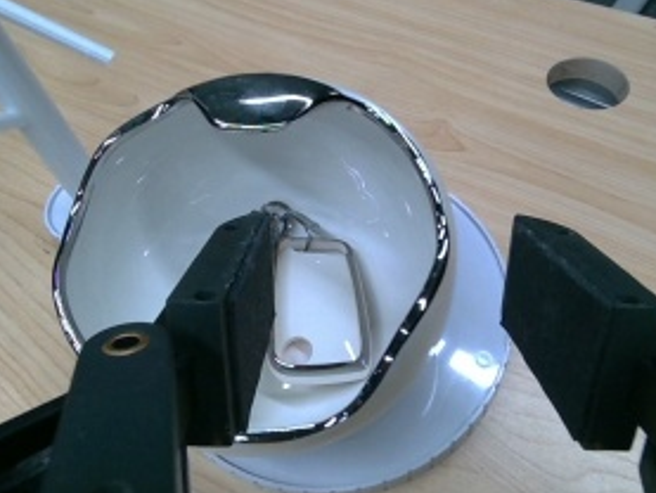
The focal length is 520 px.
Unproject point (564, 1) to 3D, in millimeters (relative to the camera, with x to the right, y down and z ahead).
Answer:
(173, -179, 364)

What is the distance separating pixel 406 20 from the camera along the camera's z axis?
37.2cm

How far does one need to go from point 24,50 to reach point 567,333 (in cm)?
45.1

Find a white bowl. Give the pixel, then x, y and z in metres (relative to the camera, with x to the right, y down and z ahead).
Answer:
[143, 202], at (-0.074, -0.018, 0.209)

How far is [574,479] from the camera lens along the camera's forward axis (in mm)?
199

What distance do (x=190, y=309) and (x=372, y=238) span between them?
15.6 centimetres

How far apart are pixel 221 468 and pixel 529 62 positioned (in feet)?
0.99

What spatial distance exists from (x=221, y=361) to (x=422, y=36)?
1.113 ft

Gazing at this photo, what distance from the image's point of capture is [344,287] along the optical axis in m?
0.22

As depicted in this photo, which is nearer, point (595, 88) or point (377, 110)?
point (377, 110)

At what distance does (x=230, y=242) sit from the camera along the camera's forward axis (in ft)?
0.30

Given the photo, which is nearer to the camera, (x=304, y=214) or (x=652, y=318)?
(x=652, y=318)

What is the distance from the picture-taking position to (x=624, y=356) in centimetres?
7.2

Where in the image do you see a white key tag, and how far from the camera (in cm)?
(316, 302), 21.9 cm

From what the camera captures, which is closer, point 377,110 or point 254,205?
point 377,110

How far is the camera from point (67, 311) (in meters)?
0.17

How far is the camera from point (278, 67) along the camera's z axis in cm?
35.7

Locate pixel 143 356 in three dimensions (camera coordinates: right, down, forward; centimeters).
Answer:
(-2.3, 1.4, 6.7)

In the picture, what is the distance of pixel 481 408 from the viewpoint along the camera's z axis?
8.07 inches
